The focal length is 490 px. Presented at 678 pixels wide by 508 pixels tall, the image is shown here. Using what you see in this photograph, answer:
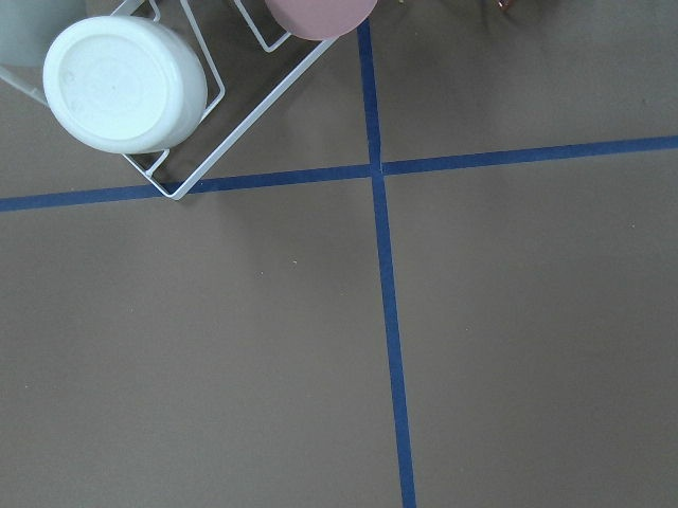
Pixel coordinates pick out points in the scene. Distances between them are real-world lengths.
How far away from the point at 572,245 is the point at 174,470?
340 millimetres

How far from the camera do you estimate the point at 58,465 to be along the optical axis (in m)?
0.37

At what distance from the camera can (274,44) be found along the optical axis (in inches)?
14.35

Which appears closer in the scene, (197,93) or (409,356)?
(197,93)

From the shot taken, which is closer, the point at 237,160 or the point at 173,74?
the point at 173,74

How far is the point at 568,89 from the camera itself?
369mm

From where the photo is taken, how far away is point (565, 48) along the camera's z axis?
36.9cm

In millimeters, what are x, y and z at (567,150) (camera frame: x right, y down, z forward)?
(170, -79, 368)

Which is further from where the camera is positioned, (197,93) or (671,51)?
(671,51)

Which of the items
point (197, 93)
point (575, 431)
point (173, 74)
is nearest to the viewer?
point (173, 74)

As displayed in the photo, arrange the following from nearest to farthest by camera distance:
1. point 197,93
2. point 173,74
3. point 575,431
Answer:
point 173,74 < point 197,93 < point 575,431

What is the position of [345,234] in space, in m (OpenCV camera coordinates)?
(0.005, -0.017, 0.368)

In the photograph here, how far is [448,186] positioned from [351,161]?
0.247 feet

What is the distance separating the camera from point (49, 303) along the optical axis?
1.209 ft

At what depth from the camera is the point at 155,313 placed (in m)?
0.37

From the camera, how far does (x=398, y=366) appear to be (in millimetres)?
366

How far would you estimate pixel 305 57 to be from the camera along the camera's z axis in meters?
0.36

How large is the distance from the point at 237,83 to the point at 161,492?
1.020 ft

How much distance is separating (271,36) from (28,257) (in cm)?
24.7

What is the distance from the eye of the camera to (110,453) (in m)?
0.37

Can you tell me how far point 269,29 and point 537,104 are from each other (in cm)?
20.8

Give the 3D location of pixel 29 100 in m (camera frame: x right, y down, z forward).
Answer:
(-0.235, -0.119, 0.372)

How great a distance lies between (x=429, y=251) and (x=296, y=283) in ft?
0.34
